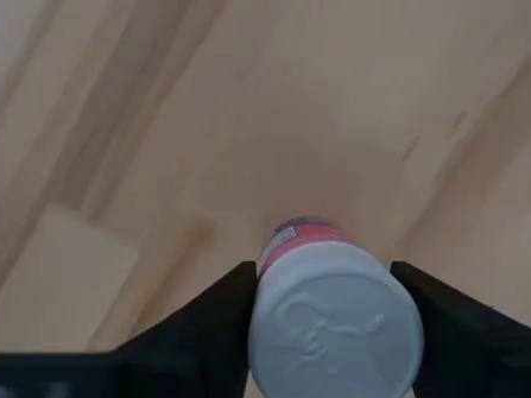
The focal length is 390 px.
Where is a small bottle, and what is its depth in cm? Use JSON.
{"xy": [335, 335], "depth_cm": 8.1}
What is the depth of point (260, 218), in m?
0.163
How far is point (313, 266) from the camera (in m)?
0.081
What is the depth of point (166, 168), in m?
0.155
